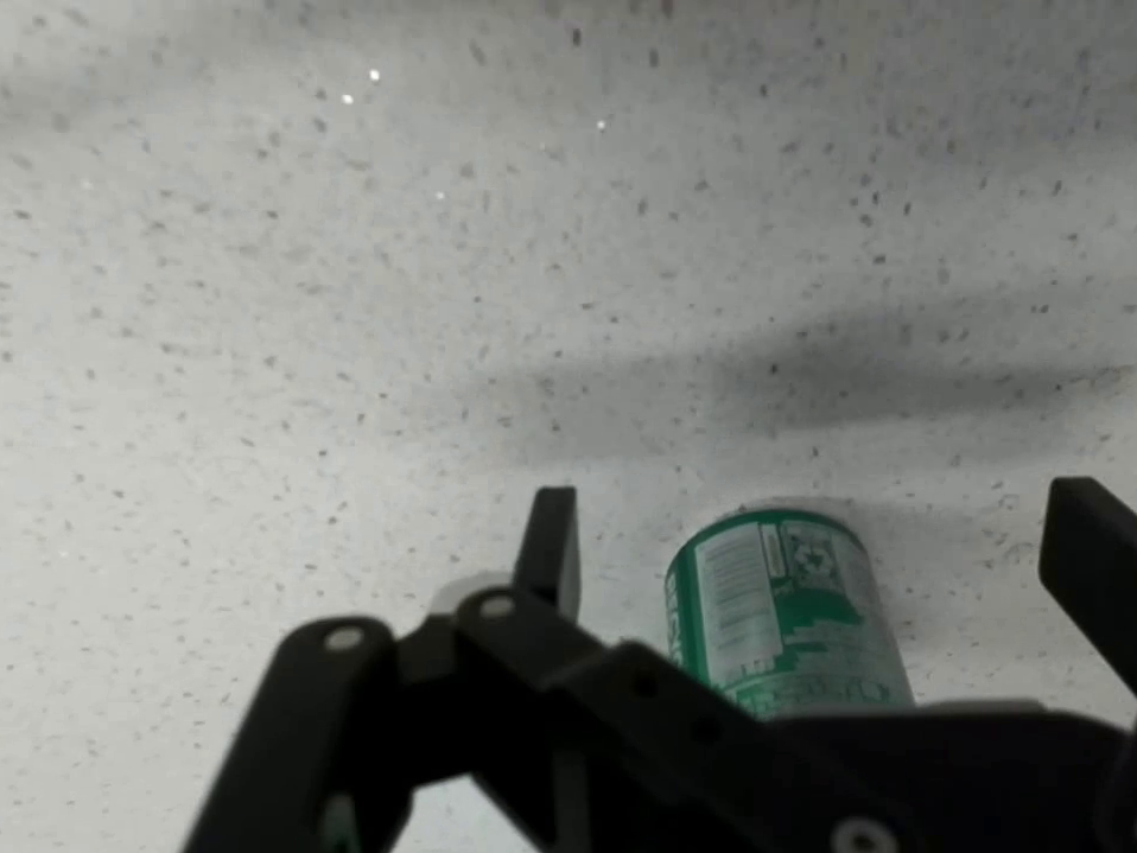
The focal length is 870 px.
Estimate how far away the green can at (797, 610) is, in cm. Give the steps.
Actual size ~ 5.4 cm
Endpoints: (666, 620), (881, 604)
Size in pixels = sqrt((881 - 666)**2 + (620 - 604)**2) = 216 px
Distance = focal length * actual size / size in pixels = 870 * 5.4 / 216 = 21.8 cm
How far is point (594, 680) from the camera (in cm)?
9.1
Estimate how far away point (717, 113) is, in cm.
16.3
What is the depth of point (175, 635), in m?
0.254
